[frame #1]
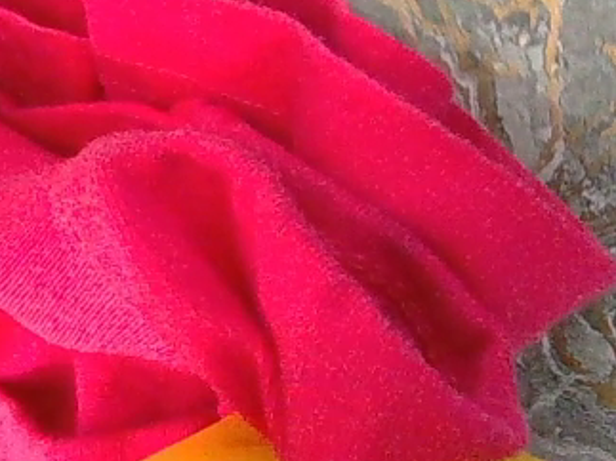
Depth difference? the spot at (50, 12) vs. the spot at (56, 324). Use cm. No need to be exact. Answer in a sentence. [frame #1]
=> It's 3 centimeters farther away.
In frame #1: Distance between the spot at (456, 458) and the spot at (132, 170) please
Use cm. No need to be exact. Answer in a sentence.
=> The distance is about 4 centimeters.
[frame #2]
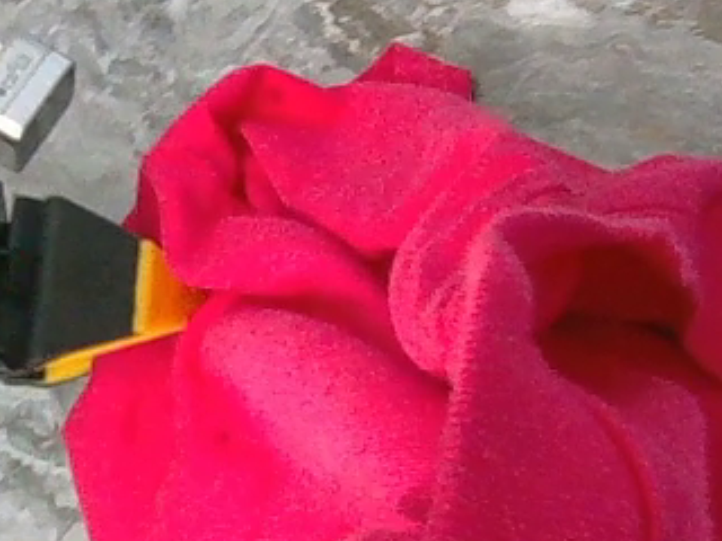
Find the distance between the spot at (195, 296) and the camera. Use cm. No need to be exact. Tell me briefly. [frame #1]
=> Around 8 centimeters.
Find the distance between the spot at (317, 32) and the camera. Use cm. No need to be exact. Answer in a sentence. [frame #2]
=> It's about 42 centimeters away.
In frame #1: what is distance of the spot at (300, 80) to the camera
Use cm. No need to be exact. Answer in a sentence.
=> I'd estimate 9 centimeters.
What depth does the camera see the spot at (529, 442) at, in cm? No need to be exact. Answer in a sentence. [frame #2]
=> That's 7 centimeters.
